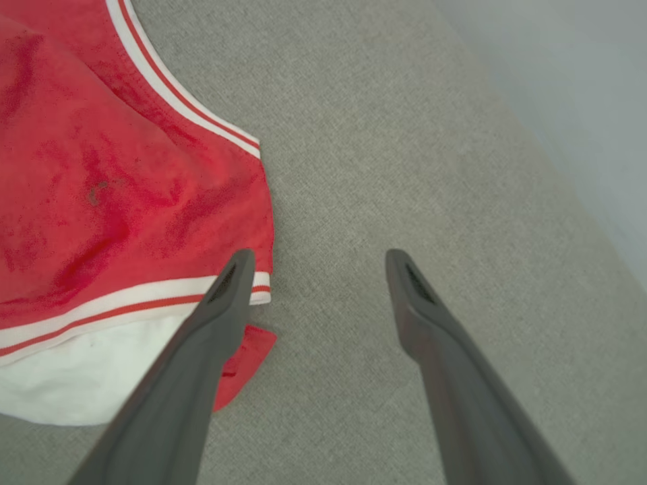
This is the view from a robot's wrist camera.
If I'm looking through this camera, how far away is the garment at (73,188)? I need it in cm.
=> Approximately 15.1 cm
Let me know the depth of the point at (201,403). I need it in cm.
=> Approximately 6.7 cm
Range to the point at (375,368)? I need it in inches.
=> Approximately 8.7 in
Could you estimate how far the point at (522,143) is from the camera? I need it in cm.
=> Approximately 28.6 cm
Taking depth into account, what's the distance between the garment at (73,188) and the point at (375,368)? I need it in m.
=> Approximately 0.203 m
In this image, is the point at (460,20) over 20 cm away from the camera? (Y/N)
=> Y
